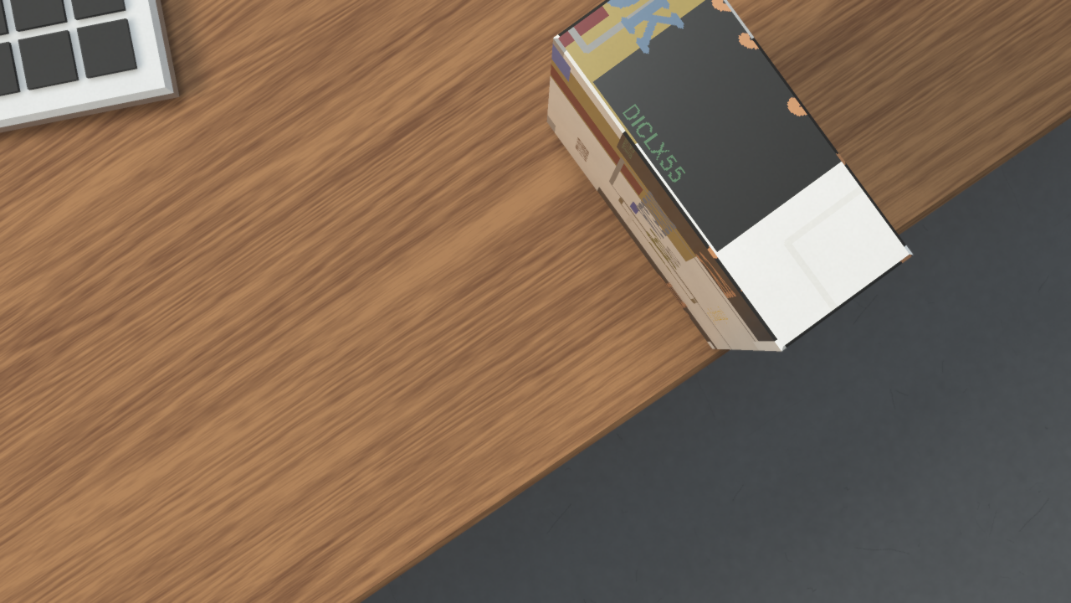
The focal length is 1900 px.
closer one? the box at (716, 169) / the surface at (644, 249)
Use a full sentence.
Measured from the camera, the closer of the box at (716, 169) and the surface at (644, 249) is the box at (716, 169).
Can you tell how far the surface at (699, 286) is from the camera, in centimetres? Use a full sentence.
The z-distance from the camera to the surface at (699, 286) is 52.3 cm.
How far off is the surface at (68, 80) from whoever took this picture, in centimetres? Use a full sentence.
The camera sees the surface at (68, 80) at a depth of 60.2 cm.
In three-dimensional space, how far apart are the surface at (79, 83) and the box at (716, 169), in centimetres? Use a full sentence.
The segment joining the surface at (79, 83) and the box at (716, 169) has a length of 24.9 cm.
